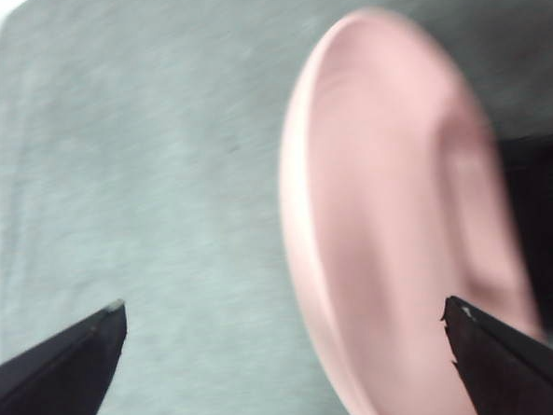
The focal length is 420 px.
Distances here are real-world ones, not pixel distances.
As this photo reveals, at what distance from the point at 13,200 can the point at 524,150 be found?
55.3 centimetres

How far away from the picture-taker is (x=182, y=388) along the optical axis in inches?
14.68

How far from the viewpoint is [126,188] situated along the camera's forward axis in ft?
1.46

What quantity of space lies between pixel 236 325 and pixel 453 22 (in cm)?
29.0

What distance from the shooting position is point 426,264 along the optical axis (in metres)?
0.24

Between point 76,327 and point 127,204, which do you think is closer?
point 76,327

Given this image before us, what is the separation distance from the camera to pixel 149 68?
17.92 inches

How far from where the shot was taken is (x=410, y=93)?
23.6cm

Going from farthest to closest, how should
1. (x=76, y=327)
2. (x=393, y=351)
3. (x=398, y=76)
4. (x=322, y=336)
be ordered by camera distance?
(x=398, y=76) > (x=393, y=351) > (x=322, y=336) > (x=76, y=327)

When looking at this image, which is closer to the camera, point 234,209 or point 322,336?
point 322,336

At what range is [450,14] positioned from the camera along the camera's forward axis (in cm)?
31.1

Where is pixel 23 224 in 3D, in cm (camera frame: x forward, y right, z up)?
(51.9, -30.3, -2.0)

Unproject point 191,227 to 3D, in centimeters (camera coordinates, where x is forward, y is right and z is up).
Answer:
(39.6, -7.9, -1.8)

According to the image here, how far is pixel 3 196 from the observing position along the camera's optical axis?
0.55 m

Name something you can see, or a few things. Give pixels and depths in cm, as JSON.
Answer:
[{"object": "pink plate", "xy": [392, 247], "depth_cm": 21.9}]

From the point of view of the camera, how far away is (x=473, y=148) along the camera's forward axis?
0.859 feet

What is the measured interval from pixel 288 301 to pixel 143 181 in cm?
20.3

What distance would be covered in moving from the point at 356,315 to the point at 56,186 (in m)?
0.43
